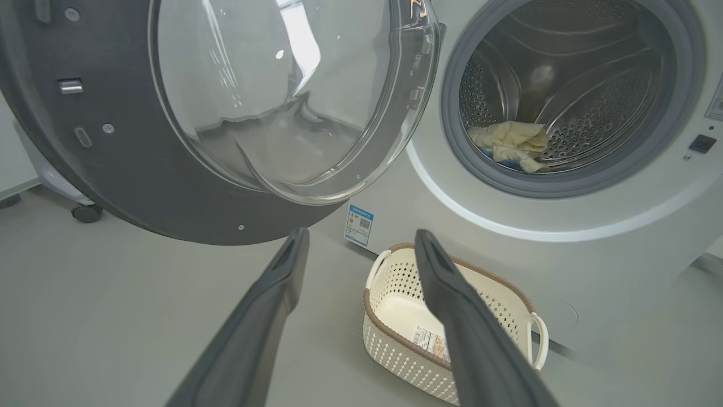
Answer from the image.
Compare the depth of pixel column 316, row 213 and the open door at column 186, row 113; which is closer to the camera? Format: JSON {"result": "open door at column 186, row 113"}
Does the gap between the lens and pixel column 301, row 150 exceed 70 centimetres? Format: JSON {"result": false}
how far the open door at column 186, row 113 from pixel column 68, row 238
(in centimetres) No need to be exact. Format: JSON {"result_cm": 73}
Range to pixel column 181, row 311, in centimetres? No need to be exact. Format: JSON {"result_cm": 54}
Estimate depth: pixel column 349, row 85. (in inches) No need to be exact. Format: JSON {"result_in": 13}
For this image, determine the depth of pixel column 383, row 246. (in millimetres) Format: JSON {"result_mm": 674}
